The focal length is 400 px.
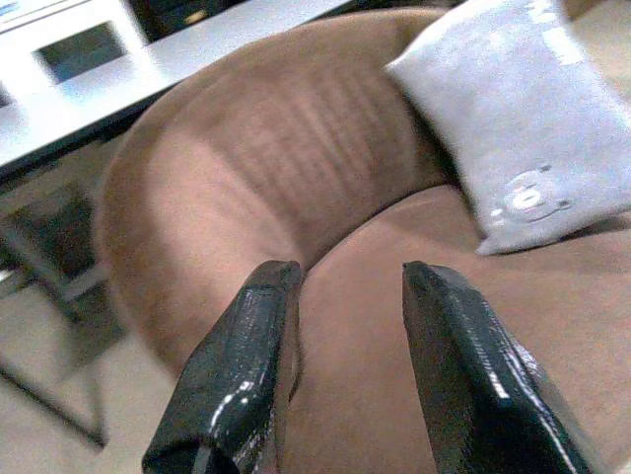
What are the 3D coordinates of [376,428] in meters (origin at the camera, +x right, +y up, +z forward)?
(0.066, -0.223, 0.471)

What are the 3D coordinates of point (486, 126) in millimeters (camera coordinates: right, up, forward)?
(245, 163, 591)

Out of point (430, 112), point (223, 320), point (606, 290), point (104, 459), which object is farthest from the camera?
point (104, 459)

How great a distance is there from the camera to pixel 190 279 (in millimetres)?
470

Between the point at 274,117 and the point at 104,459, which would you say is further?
the point at 104,459

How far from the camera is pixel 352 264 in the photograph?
0.707m

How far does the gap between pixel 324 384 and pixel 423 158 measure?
49.0 centimetres

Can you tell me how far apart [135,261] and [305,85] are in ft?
1.389

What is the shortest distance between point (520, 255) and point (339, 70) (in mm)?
443

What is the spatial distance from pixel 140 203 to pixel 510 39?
572mm

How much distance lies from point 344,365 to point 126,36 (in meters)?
1.307

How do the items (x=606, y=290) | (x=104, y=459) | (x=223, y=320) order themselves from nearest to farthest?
(x=223, y=320) → (x=606, y=290) → (x=104, y=459)

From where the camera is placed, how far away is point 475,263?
603 mm

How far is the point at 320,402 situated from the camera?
0.521m

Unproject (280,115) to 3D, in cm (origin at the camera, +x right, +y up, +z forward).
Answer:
(-6.7, 20.9, 68.7)

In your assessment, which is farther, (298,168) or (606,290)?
(298,168)

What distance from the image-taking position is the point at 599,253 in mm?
547

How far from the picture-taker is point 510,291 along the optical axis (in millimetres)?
541

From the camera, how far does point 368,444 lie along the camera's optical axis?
0.461 meters

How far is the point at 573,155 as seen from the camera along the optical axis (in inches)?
21.27

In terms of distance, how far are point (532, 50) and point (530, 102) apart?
0.080 meters

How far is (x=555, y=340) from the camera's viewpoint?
1.555 ft

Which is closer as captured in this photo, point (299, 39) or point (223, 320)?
point (223, 320)
